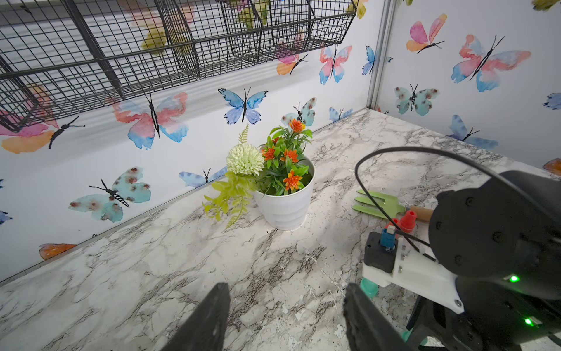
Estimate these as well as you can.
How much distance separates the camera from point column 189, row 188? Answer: Approximately 55 cm.
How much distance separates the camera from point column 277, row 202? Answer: Approximately 34 cm.
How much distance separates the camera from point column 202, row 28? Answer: Approximately 39 cm.
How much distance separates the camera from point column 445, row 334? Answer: Approximately 17 cm.
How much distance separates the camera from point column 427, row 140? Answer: Approximately 61 cm.
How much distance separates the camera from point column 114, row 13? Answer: Approximately 31 cm.
